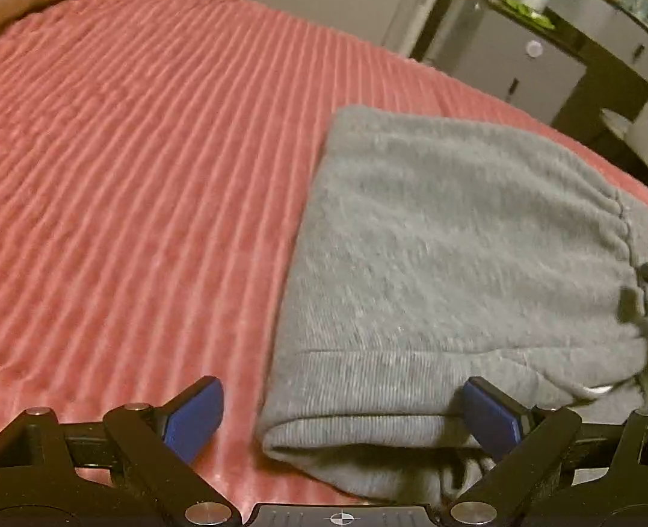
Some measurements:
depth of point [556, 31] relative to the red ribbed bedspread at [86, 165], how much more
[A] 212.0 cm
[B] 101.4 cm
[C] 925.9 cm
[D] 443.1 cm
B
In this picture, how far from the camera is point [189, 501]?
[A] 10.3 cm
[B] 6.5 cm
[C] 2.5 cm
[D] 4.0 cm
B
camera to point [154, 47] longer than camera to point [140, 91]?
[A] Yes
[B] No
A
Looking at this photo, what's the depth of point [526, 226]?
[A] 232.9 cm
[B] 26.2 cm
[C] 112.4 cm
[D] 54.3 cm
B
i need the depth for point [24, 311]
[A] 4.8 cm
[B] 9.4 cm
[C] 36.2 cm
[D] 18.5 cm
D
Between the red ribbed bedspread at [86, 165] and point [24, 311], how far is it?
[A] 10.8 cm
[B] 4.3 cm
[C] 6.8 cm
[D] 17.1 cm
A
